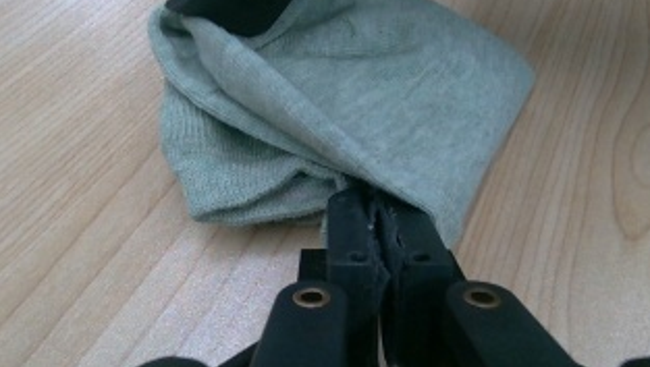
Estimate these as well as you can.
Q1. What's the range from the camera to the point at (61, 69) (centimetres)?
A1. 14.2 cm.

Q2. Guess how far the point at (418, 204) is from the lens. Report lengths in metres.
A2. 0.094 m.

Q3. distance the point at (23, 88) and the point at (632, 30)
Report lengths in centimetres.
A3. 20.8 cm.

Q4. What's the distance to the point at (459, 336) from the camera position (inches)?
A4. 2.5 in.

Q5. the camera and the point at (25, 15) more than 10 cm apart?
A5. Yes.

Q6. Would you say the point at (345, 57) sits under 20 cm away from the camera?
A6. Yes.

